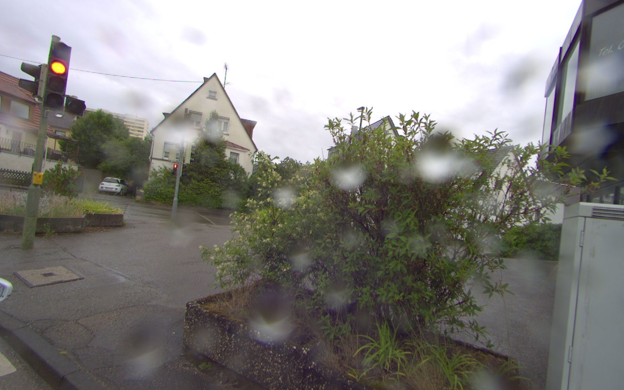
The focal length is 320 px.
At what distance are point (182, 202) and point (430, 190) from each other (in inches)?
956

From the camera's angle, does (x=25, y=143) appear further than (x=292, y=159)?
No

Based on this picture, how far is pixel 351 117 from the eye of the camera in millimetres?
2545

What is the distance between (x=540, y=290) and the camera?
252 inches

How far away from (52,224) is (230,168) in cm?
1925

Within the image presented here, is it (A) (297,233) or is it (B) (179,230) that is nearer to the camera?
(A) (297,233)

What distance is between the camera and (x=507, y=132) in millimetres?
2518

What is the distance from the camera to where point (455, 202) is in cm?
195

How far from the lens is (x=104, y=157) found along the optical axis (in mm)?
36610

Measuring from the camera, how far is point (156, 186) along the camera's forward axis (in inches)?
920

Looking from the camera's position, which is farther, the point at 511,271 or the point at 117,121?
the point at 117,121

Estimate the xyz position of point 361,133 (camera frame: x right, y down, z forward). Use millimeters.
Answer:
(375, -528, 2508)

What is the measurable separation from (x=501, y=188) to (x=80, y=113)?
6462 mm

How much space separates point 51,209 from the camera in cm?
691

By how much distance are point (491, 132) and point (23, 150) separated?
36744 mm

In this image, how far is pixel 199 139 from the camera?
25152 mm

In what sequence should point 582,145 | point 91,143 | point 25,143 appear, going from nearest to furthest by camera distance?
point 582,145, point 25,143, point 91,143

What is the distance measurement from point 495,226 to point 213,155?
78.6ft

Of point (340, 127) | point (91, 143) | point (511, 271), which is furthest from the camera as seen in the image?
point (91, 143)

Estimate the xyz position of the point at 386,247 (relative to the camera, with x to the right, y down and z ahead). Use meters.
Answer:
(0.55, 0.32, 2.40)

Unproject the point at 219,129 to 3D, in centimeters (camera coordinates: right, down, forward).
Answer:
(-821, -620, 2790)

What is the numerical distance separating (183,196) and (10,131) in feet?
53.8

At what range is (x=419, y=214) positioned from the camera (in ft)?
7.18
